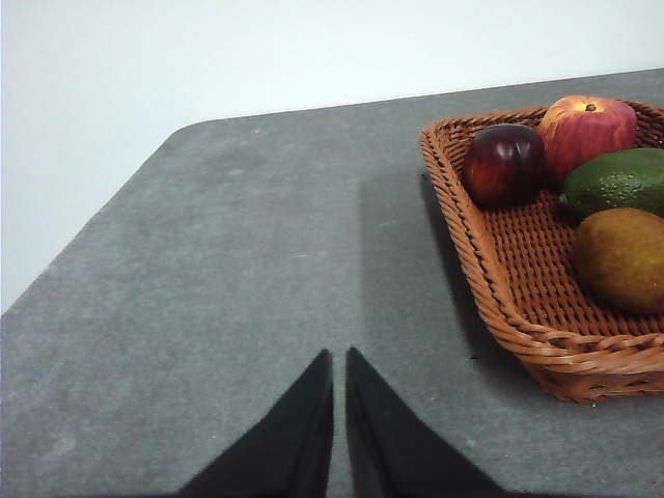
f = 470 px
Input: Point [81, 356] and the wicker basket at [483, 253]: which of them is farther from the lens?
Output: point [81, 356]
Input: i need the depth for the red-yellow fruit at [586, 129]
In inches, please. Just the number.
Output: 13.5
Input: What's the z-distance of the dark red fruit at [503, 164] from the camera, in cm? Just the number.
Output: 34.8
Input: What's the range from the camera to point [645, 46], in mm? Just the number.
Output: 663
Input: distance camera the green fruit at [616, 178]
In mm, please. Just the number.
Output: 311
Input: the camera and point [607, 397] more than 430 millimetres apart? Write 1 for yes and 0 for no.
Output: 0
